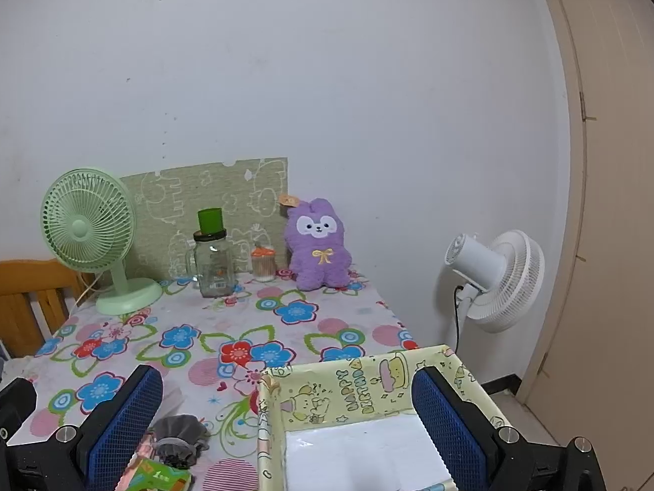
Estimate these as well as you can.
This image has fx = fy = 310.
Input: Planning a pinch grasp on the purple plush rabbit: how wide is it? Tell me briefly.
Output: 12.0 cm
Input: Depth estimate for the white floor fan, please. Tell me briefly.
Output: Somewhere near 63.6 cm.
Input: checking depth order, the purple plush rabbit or the yellow patterned box nearer the camera? Tell me briefly.
Output: Closer: the yellow patterned box
